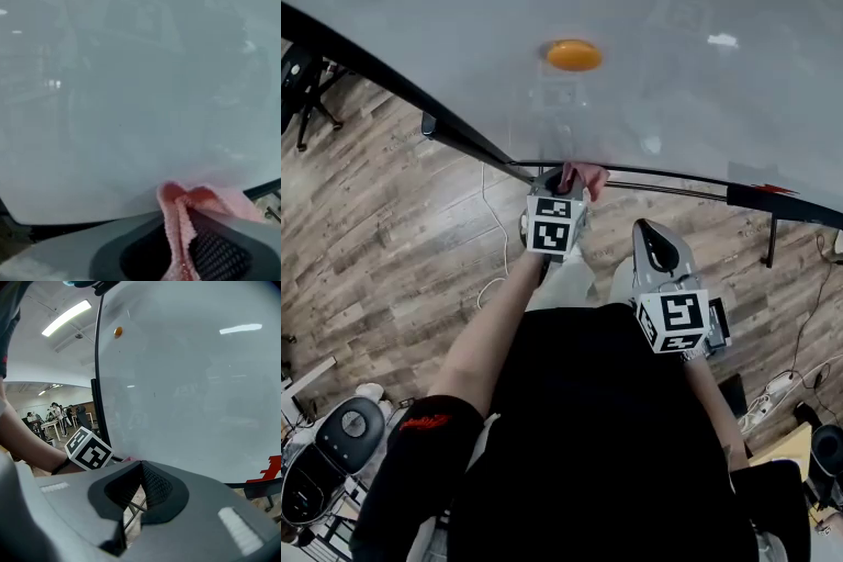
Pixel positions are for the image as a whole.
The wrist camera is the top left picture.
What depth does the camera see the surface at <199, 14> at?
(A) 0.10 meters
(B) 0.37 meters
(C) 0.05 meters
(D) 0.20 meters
(C)

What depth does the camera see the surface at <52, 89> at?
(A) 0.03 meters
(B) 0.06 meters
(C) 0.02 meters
(B)

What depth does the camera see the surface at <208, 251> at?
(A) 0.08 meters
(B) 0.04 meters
(A)

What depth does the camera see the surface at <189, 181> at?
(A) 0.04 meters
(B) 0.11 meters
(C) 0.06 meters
(B)

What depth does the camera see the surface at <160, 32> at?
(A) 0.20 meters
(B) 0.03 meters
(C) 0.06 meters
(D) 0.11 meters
(C)

